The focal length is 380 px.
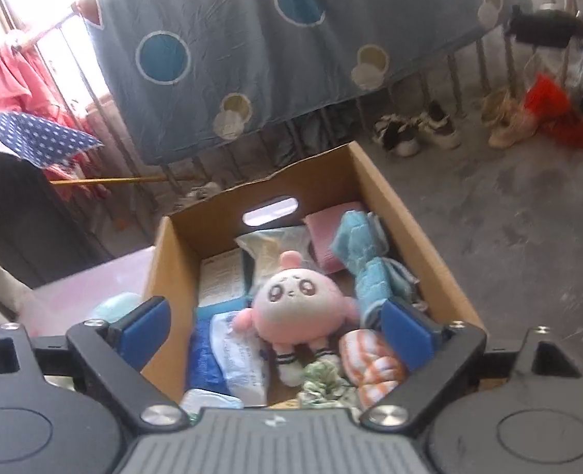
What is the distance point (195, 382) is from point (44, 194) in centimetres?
89.5

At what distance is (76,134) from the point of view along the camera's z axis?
1002 mm

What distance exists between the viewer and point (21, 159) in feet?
2.468

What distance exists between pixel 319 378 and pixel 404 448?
27.6 cm

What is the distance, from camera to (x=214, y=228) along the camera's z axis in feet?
1.854

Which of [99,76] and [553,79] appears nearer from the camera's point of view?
[553,79]

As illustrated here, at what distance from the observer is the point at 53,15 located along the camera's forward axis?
3.960ft

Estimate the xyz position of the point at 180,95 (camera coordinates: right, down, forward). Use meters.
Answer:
(-0.441, -0.564, 1.423)

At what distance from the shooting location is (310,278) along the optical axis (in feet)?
1.343

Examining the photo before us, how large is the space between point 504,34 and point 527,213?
2.802ft

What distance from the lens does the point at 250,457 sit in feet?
0.164

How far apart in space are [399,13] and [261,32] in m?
0.533

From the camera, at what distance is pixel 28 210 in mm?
884

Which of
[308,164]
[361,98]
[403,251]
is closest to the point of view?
[403,251]

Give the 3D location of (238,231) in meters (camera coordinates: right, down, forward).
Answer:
(-0.080, -0.008, 0.573)

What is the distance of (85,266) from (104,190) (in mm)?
771

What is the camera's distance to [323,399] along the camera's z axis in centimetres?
29.9

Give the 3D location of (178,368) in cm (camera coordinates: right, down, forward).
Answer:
(-12.2, 14.6, 39.3)

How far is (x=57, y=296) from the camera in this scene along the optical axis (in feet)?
2.339

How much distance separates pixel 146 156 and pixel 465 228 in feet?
4.226

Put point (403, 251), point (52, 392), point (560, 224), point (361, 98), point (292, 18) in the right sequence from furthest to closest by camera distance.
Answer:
point (361, 98), point (292, 18), point (560, 224), point (403, 251), point (52, 392)

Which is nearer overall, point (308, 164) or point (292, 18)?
point (308, 164)

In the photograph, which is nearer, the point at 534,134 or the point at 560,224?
the point at 560,224
